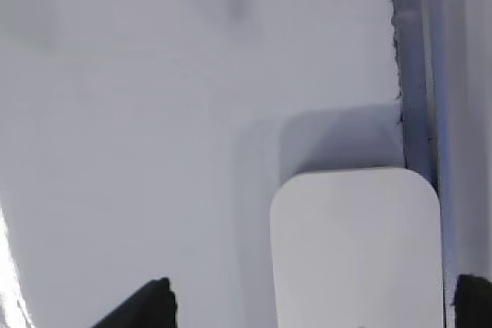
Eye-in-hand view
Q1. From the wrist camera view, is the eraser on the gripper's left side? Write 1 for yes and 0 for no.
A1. 0

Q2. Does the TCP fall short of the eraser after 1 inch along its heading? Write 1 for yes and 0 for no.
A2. 1

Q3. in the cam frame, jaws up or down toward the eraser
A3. down

